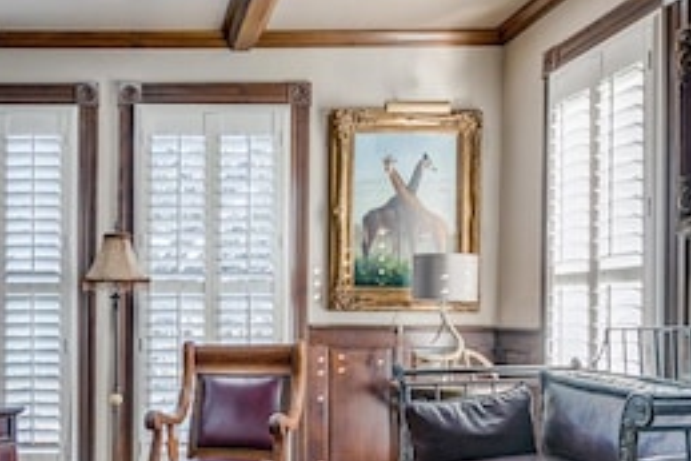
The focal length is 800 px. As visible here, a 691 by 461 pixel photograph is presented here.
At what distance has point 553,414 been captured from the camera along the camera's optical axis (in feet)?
12.7

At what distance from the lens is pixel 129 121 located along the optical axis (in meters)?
5.03

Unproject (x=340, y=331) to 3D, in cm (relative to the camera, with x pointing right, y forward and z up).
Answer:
(-6, 521, -66)

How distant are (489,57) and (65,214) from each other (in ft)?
9.44

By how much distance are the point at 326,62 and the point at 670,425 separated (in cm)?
359

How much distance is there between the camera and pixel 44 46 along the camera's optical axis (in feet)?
16.2

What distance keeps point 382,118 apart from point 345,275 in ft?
3.35

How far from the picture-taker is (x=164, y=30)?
199 inches

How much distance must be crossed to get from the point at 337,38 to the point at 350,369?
2100 mm

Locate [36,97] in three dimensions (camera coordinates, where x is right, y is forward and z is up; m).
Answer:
(-1.97, 4.90, 0.86)

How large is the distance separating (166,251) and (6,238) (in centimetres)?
103

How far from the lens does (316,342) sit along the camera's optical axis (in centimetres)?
518

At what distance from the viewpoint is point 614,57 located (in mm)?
4342

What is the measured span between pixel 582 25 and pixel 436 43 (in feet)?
3.48

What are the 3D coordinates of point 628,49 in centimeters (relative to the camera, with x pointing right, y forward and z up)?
(125, 424, 82)

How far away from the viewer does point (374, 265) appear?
5.25 meters

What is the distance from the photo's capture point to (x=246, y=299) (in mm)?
5128

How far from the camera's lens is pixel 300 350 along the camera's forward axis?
4571 millimetres
